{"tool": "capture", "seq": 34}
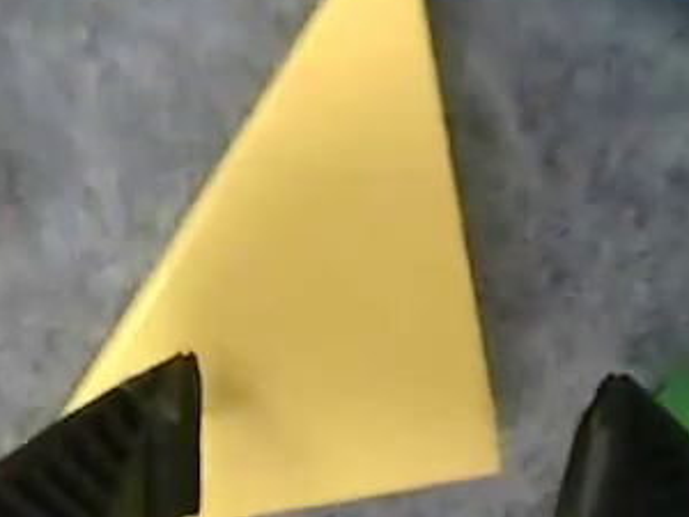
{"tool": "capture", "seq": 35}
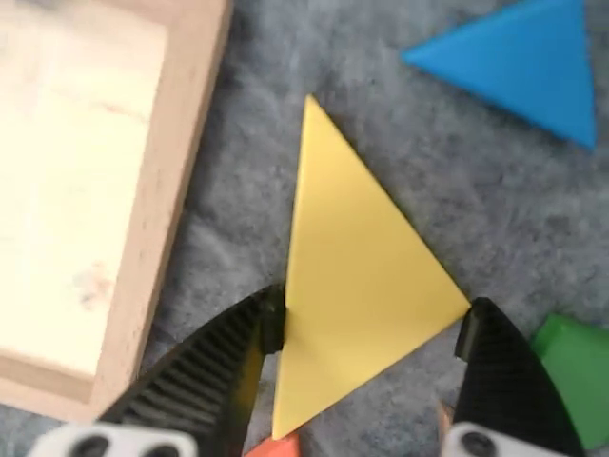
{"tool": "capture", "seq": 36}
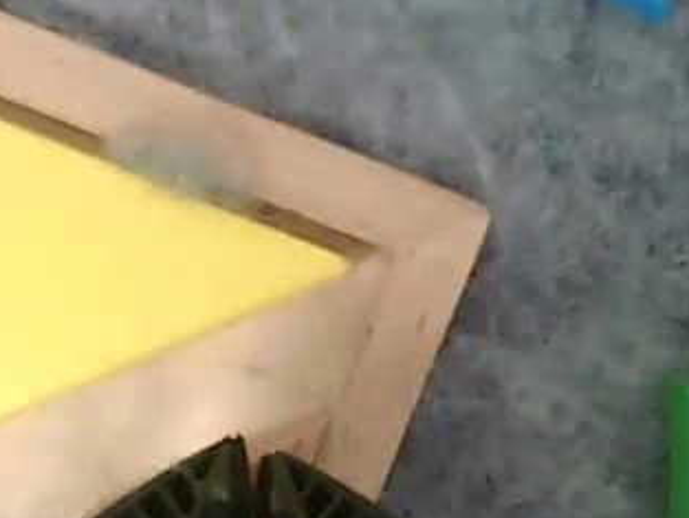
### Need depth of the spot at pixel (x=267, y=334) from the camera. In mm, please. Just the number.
129

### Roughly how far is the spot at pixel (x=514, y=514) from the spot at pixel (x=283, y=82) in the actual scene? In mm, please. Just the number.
65

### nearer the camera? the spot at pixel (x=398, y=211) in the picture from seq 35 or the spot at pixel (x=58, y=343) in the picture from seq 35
spot at pixel (x=398, y=211) in the picture from seq 35

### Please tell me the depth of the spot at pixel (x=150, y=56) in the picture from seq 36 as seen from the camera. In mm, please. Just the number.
130

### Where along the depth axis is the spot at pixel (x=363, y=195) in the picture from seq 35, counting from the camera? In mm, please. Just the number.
217

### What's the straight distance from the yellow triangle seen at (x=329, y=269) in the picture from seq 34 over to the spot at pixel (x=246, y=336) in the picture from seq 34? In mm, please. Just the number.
35

